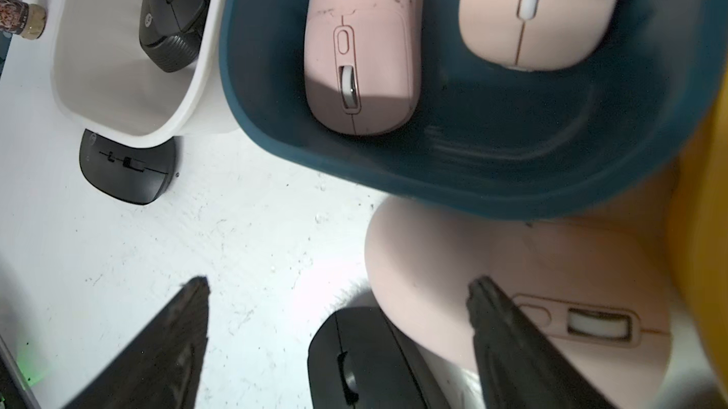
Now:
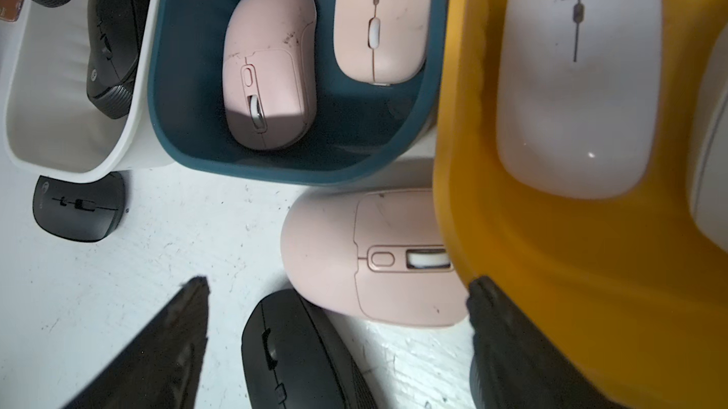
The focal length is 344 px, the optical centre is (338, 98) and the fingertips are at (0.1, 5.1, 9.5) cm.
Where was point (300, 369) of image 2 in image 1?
out of view
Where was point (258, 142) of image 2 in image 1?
[345, 125]
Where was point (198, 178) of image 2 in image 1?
[261, 152]
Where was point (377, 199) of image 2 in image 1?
[522, 230]
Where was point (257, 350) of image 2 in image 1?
[330, 374]
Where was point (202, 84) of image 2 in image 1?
[280, 44]
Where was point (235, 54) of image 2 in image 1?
[327, 11]
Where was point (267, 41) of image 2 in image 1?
out of view
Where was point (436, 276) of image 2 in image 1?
[610, 352]
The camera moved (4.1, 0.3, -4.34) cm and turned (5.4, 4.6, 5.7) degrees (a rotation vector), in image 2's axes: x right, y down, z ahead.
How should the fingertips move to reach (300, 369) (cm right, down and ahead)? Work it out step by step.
In image 1: out of view, so can't triangulate
Depth ~ 17.0 cm
Right of the camera ~ -1.9 cm
Down from the camera ~ 12.5 cm
From the fingertips = (right, down, depth) - fingertips = (-1.9, 12.5, 17.0) - (0.1, 5.1, 9.5) = (-2.0, 7.4, 7.5) cm
Between the fingers? no
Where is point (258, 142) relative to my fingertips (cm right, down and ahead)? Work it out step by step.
In image 1: (345, 125)
Lens distortion: small
Without the rotation = (345, 125) rotated by (-5.4, -4.6, -5.7) degrees = (322, 159)
Disparity in x = 322 - 258 = 64 px
Pixels from centre = 322 - 338 = -16 px
Depth = (focal length * move right - pixels from centre * move ahead) / disparity = (344 * 4.1 - (-16) * (-4.34)) / 64 = (1410.4 - 69.44) / 64 = 1340.96 / 64 = 21.0 cm
Right of the camera ~ -4.9 cm
Down from the camera ~ 2.5 cm
From the fingertips = (right, down, depth) - fingertips = (-4.9, 2.5, 21.0) - (0.1, 5.1, 9.5) = (-5.0, -2.6, 11.5) cm
Between the fingers? no
